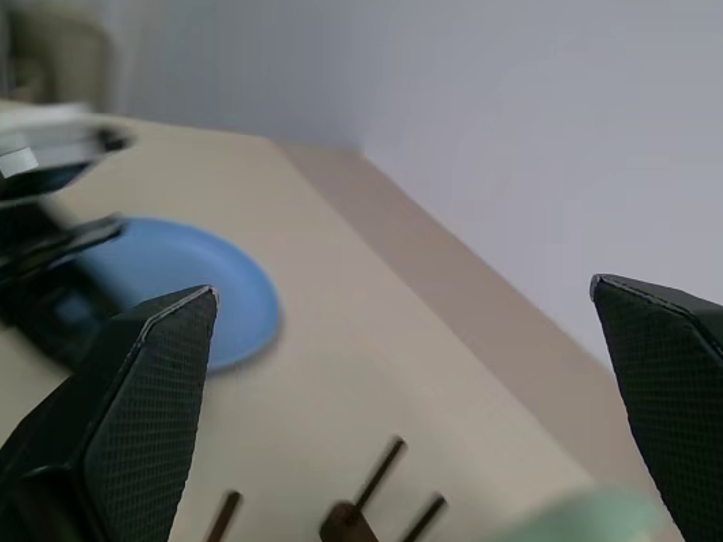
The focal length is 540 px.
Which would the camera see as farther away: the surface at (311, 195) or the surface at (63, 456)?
The surface at (311, 195)
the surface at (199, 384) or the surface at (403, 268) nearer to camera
The surface at (199, 384)
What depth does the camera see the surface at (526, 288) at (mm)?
772 mm
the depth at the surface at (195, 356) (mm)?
92 mm
